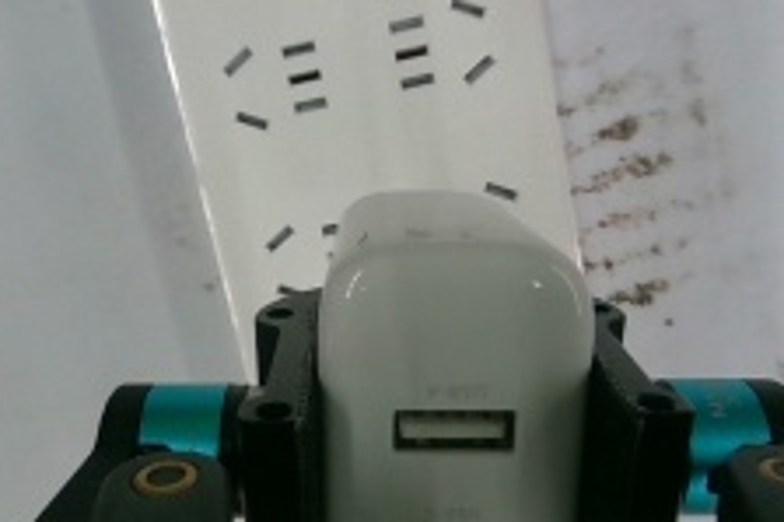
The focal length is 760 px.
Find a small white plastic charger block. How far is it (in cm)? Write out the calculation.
Location: (453, 467)
Edge pixels: (327, 425), (582, 425)
Span in pixels = 582 - 327 = 255 px
True span: about 3.0 cm
Distance = focal length * true span / span in pixels = 760 * 3.0 / 255 = 8.9 cm
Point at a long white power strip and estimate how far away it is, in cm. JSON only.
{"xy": [358, 68], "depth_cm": 17.5}
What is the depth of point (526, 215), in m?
0.182
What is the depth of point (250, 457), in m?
0.079
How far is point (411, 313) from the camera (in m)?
0.084
